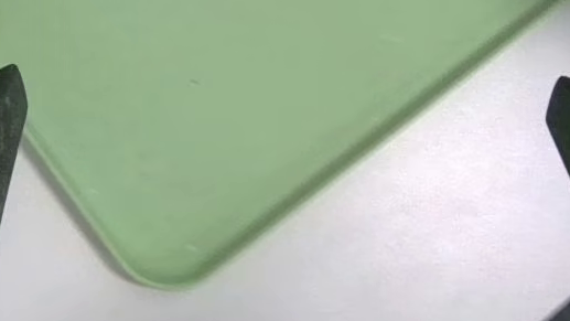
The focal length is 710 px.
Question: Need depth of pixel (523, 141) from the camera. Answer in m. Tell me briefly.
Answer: Approximately 0.426 m.

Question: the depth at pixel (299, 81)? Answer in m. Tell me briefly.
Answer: Depth: 0.393 m.

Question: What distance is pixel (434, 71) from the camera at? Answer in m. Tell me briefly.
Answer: Pixel (434, 71) sits about 0.413 m away.

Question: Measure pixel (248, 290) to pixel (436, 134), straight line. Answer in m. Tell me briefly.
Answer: It comes to 0.138 m.

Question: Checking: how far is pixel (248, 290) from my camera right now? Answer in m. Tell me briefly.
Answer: Its depth is about 0.386 m.

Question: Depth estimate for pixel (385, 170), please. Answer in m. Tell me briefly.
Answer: Somewhere near 0.407 m.

